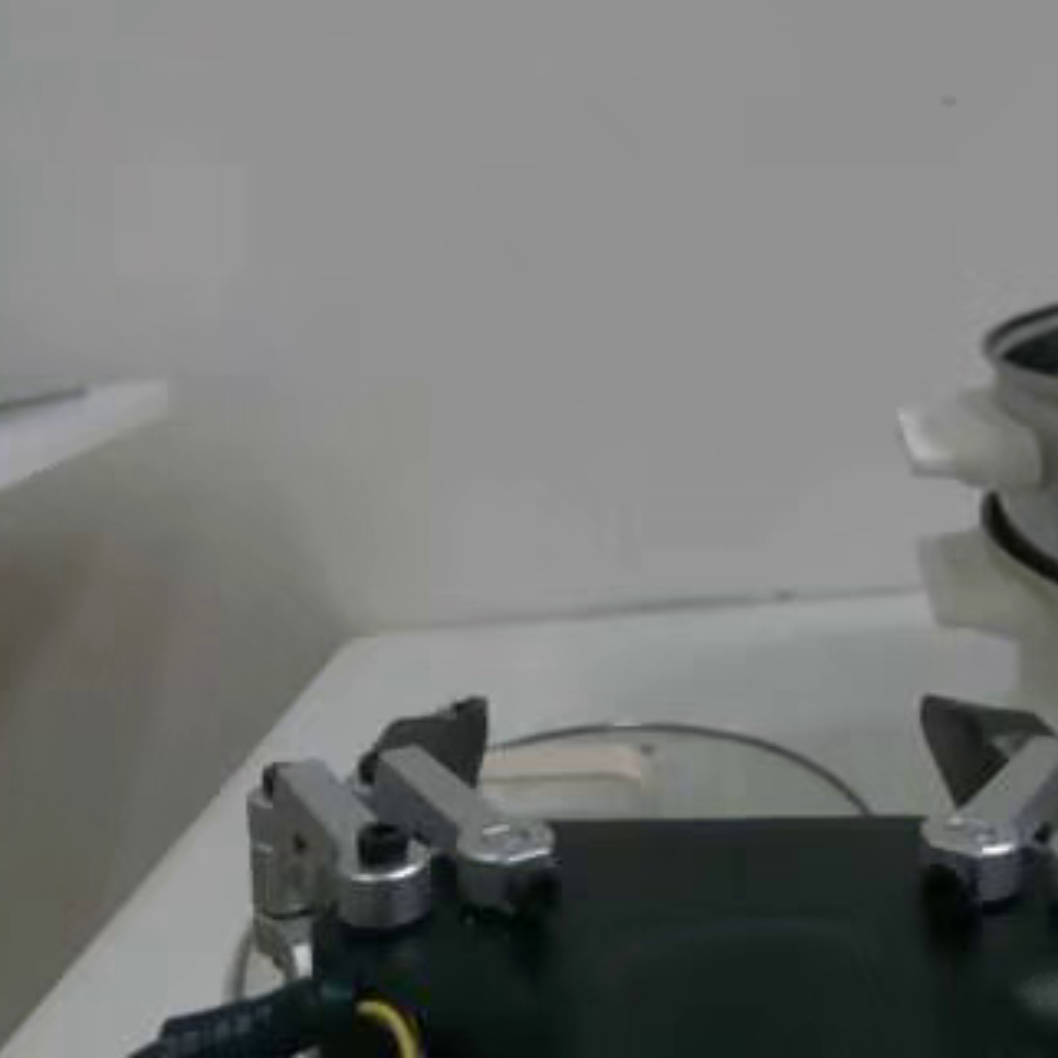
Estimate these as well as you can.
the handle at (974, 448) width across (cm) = 4
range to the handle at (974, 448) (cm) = 39
